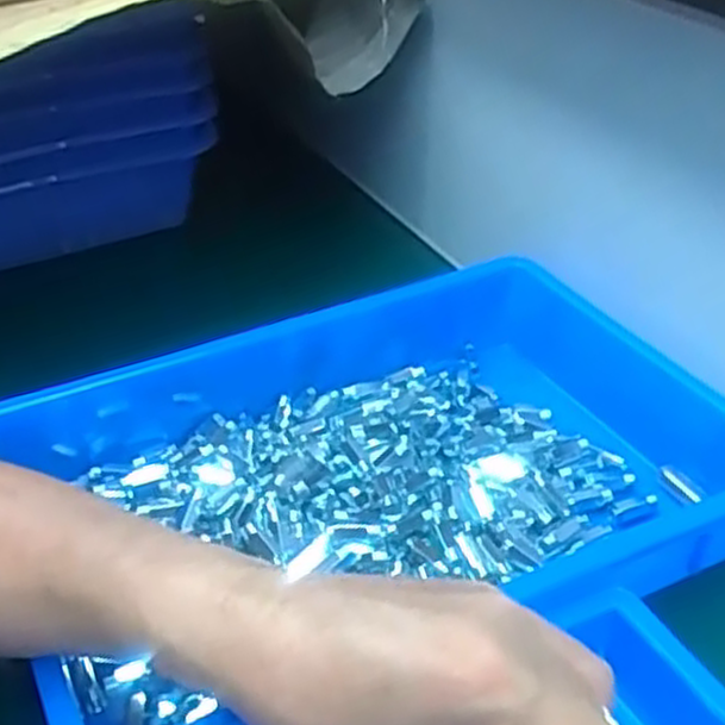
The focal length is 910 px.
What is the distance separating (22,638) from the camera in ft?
1.045

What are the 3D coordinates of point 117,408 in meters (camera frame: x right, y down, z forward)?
(-0.144, 0.027, 0.525)

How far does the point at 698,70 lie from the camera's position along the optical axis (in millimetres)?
490

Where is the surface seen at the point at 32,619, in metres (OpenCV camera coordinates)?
(-0.118, 0.092, 0.311)

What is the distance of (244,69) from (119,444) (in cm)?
41.6

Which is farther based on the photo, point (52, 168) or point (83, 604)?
point (52, 168)

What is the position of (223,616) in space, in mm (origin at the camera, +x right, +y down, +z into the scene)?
(-44, 80, 279)

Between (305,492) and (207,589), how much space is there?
0.569 feet

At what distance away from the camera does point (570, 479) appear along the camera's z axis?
0.510 m

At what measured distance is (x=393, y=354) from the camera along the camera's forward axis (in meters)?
0.577

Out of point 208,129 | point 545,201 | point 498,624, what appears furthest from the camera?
point 208,129

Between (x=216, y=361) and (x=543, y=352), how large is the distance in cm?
20.6

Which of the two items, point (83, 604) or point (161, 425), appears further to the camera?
point (161, 425)

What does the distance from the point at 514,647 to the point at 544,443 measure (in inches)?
10.79

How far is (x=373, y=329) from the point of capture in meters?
0.565

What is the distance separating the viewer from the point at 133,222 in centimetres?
74.3

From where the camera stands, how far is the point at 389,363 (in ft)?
1.895

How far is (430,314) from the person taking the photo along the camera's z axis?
0.580 m

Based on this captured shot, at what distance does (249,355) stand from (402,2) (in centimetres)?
28.9

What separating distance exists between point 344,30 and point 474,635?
52.4 centimetres

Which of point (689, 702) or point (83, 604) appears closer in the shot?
point (83, 604)

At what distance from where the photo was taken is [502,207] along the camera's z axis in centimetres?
67.2

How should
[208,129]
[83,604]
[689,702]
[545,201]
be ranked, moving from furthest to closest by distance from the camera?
[208,129] > [545,201] > [689,702] > [83,604]
